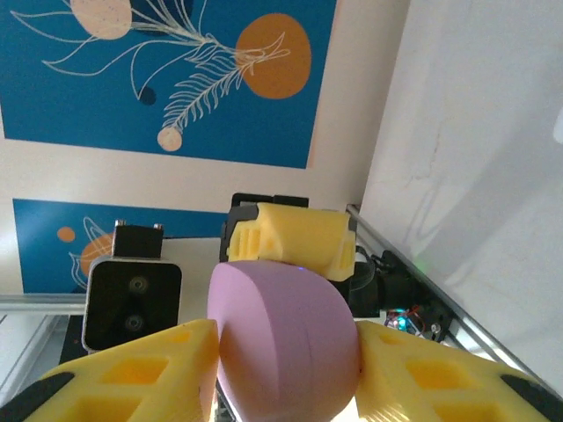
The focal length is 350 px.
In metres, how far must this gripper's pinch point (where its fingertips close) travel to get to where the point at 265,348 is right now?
0.021

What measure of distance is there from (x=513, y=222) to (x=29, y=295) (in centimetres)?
94.8

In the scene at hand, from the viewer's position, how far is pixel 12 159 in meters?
0.677

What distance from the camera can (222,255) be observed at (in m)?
0.185

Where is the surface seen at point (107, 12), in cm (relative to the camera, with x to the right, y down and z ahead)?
(-31.1, -35.9, 61.8)

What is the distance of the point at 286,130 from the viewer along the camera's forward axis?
76.5 cm

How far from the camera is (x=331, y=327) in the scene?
0.252ft

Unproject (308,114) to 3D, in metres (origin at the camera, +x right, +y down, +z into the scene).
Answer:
(0.063, -0.212, 0.762)

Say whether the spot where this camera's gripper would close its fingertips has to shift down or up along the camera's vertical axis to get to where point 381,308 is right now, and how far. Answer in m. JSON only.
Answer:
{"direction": "down", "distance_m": 0.128}

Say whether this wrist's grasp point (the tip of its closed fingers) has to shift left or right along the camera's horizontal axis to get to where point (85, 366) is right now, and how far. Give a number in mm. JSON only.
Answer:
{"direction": "left", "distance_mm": 38}

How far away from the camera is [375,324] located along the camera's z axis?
0.278 feet

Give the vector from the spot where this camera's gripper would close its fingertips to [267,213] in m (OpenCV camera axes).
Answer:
(-0.005, -0.033, 0.027)

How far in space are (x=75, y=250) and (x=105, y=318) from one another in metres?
0.726

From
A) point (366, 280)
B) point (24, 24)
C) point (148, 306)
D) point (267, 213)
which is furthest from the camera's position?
point (24, 24)

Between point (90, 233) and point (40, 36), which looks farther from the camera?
point (90, 233)

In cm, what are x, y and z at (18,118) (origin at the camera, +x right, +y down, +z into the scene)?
(-49.8, -17.7, 65.3)

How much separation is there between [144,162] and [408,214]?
54.1 cm

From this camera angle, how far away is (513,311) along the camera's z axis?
0.407 m

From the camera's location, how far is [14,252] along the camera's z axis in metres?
0.745

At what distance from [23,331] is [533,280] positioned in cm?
542.8

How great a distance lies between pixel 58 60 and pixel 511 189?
766 mm

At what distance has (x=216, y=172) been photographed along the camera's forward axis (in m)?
0.770

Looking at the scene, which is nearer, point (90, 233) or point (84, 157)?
point (84, 157)

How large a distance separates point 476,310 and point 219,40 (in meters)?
0.640

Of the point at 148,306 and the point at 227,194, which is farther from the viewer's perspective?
the point at 227,194

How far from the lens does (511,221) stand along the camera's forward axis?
41.8cm

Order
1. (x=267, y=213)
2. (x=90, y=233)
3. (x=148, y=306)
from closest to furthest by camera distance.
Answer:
(x=267, y=213)
(x=148, y=306)
(x=90, y=233)
